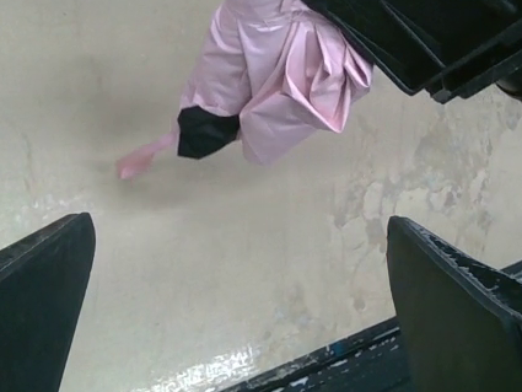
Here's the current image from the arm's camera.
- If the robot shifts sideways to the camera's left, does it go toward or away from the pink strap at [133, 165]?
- toward
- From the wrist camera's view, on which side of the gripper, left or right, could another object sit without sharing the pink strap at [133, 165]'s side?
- right
